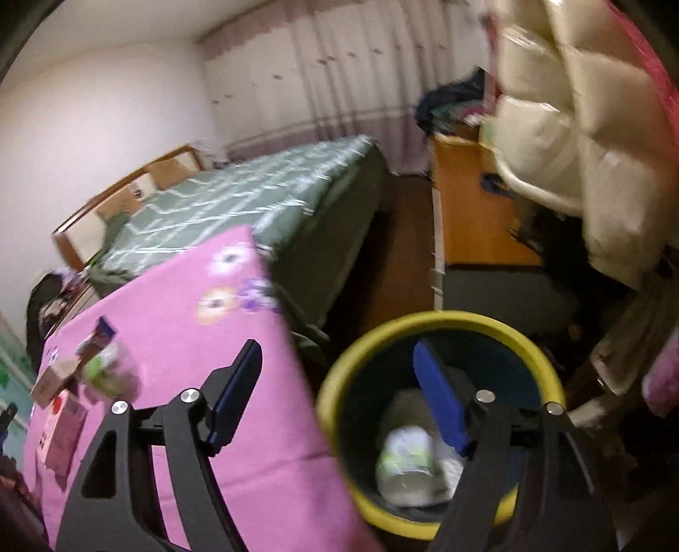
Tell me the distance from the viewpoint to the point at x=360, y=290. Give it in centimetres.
Approx. 146.6 cm
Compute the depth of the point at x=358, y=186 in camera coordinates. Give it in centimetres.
Approx. 141.2 cm
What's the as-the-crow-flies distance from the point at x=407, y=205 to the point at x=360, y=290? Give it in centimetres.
Approx. 108.8 cm
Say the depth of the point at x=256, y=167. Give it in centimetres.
Approx. 193.2 cm
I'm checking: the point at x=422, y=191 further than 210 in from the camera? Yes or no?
No
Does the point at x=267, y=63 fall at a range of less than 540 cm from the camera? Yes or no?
Yes
